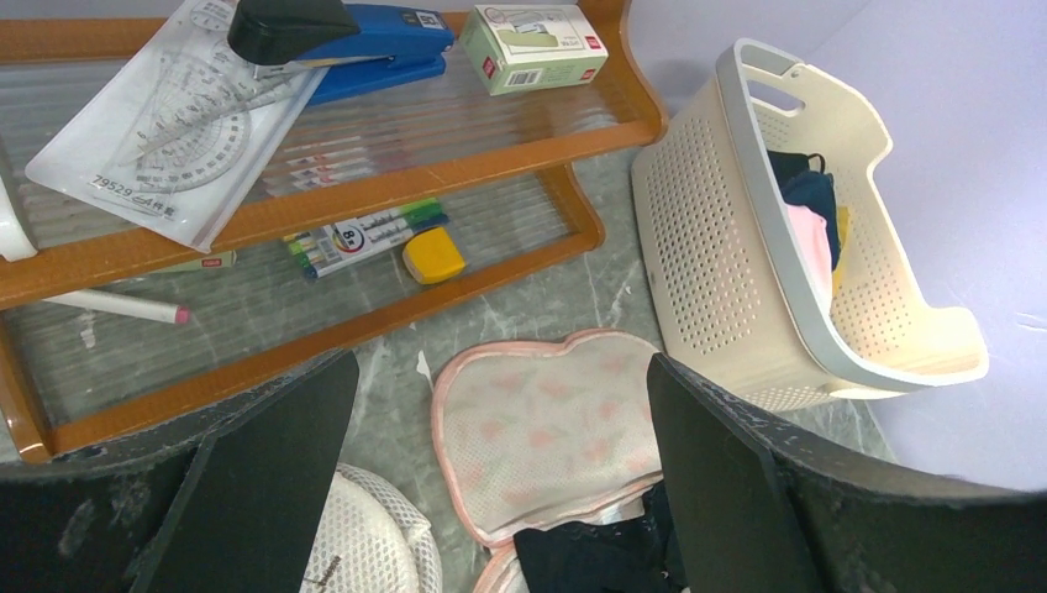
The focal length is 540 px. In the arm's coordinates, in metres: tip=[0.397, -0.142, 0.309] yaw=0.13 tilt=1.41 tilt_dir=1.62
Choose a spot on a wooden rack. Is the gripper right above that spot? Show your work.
Wooden rack: pixel (93, 262)
Going straight down, the gripper lands at: (331, 499)
Error right in the image ≈ -0.140 m
Error up in the image ≈ 0.069 m
Image right, in the arm's axes = (cos(yaw), sin(yaw)) = (cos(0.13), sin(0.13)) = (0.992, 0.130)
Image up, in the arm's axes = (-sin(yaw), cos(yaw)) = (-0.130, 0.992)
Move = error right · image right + error up · image up = -0.140 · (0.992, 0.130) + 0.069 · (-0.130, 0.992) = (-0.148, 0.050) m
Target = tip + move = (0.397, -0.142) + (-0.148, 0.050) = (0.249, -0.092) m
Distance to move = √((-0.148)² + 0.050²) = 0.156 m
Lined up (within 0.02 m)? 0.156 ≥ 0.02, so no
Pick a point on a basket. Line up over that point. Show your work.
Basket: pixel (790, 355)
Going straight down, the gripper lands at: (331, 499)
Error right in the image ≈ 0.332 m
Error up in the image ≈ 0.123 m
Image right, in the arm's axes = (cos(yaw), sin(yaw)) = (cos(0.13), sin(0.13)) = (0.992, 0.130)
Image up, in the arm's axes = (-sin(yaw), cos(yaw)) = (-0.130, 0.992)
Move = error right · image right + error up · image up = 0.332 · (0.992, 0.130) + 0.123 · (-0.130, 0.992) = (0.313, 0.165) m
Target = tip + move = (0.397, -0.142) + (0.313, 0.165) = (0.710, 0.023) m
Distance to move = √(0.313² + 0.165²) = 0.354 m
Lined up already (within 0.02 m)? 0.354 ≥ 0.02, so no
